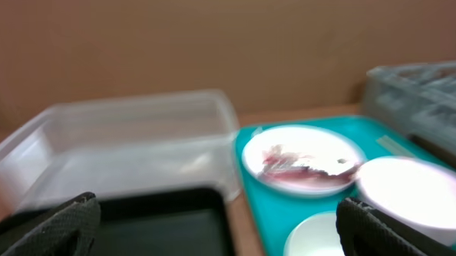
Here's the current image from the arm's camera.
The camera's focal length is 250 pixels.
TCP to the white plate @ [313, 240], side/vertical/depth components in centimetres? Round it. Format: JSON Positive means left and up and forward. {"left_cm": -10, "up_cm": -16, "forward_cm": 11}
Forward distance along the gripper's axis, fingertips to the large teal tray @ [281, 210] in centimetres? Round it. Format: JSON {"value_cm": 18}
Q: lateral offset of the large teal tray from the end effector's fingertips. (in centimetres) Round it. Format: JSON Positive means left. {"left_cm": -8}
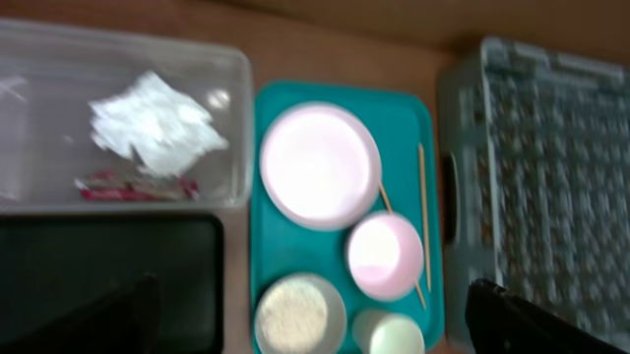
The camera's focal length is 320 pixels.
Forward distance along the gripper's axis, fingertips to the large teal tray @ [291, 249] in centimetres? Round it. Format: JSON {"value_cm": 30}
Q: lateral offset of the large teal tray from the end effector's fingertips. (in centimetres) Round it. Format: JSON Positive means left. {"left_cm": 3}
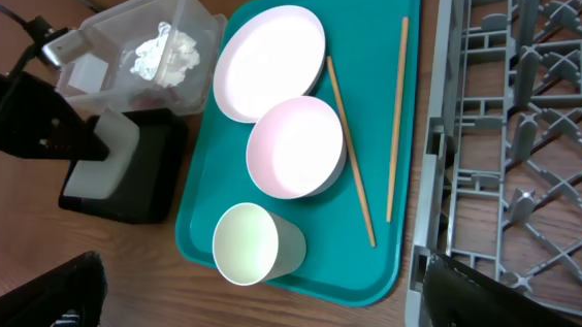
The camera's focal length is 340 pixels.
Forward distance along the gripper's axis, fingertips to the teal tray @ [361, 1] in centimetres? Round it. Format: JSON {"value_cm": 41}
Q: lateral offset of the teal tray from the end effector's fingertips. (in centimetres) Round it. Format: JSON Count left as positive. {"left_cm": -13}
